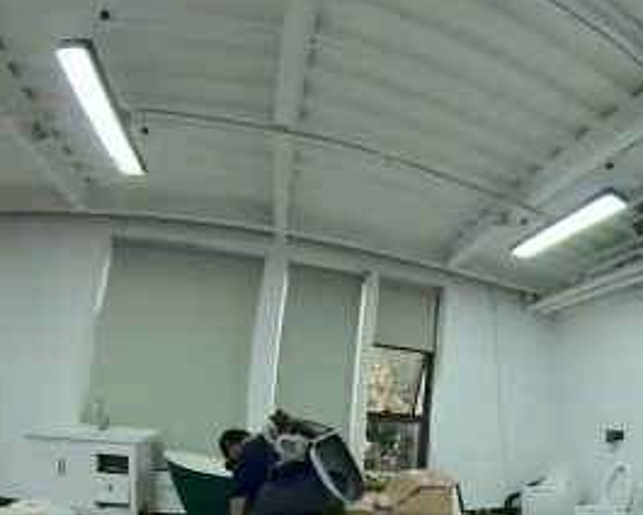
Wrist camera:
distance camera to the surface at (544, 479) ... 2.95 metres
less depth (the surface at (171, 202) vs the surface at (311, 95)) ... the surface at (311, 95)
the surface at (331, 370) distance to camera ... 3.72 metres
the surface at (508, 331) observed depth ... 3.87 metres
